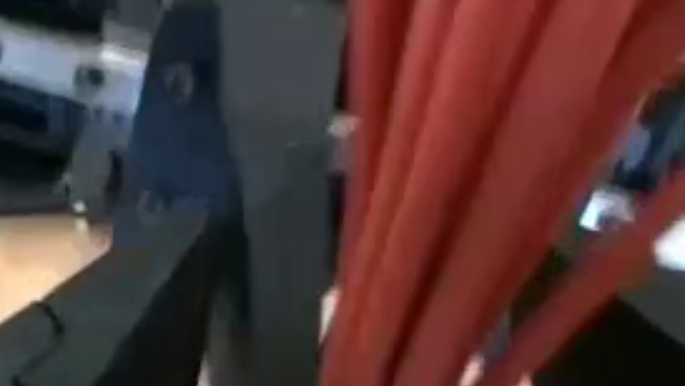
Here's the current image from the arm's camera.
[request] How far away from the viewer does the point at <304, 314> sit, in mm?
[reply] 104 millimeters
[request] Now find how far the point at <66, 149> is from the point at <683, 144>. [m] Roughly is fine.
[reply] 0.12 meters
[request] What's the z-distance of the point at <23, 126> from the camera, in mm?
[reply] 161 millimeters
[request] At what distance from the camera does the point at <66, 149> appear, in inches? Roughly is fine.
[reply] 6 inches
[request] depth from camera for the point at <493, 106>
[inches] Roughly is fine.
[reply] 3 inches
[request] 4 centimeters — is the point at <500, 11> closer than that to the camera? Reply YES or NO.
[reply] NO
